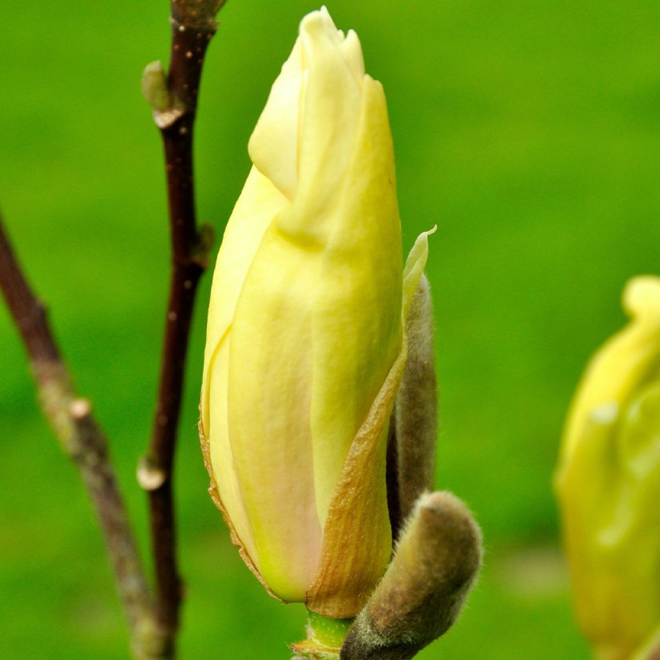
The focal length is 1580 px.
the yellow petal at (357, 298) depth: 19 centimetres
